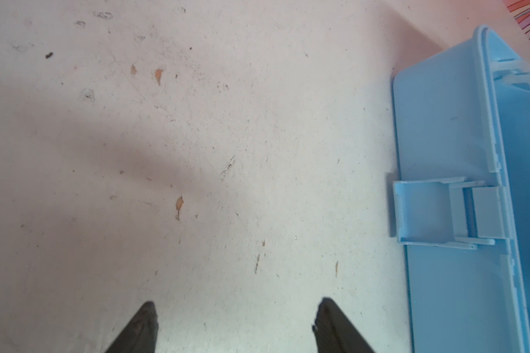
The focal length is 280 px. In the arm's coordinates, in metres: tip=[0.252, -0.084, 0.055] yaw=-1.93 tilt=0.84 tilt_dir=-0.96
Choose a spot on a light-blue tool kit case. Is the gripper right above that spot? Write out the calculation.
Light-blue tool kit case: pixel (518, 320)
Spot straight below the gripper: (180, 290)
Error right in the image ≈ 0.182 m
Error up in the image ≈ -0.024 m
Image right, in the arm's axes = (cos(yaw), sin(yaw)) = (cos(-1.93), sin(-1.93)) = (-0.352, -0.936)
Image up, in the arm's axes = (-sin(yaw), cos(yaw)) = (0.936, -0.352)
Move = error right × image right + error up × image up = 0.182 × (-0.352, -0.936) + (-0.024) × (0.936, -0.352) = (-0.087, -0.162) m
New position = tip + move = (0.252, -0.084) + (-0.087, -0.162) = (0.165, -0.246) m
Distance to move = √((-0.087)² + (-0.162)²) = 0.184 m
Lined up (within 0.02 m)? 0.184 ≥ 0.02, so no
